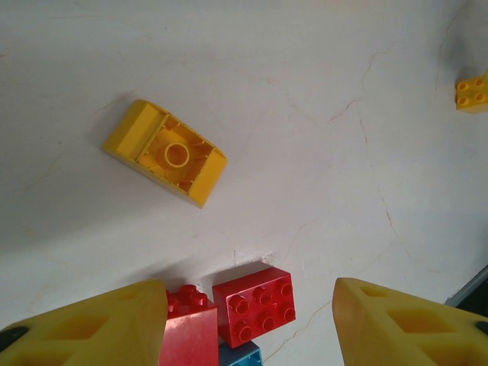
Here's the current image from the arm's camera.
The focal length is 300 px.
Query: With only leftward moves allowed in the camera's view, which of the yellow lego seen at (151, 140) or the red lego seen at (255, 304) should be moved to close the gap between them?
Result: the red lego
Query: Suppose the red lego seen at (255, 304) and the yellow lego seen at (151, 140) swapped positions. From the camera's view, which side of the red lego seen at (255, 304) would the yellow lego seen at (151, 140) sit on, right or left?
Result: right
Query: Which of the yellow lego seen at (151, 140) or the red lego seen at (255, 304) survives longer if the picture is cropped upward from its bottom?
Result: the yellow lego
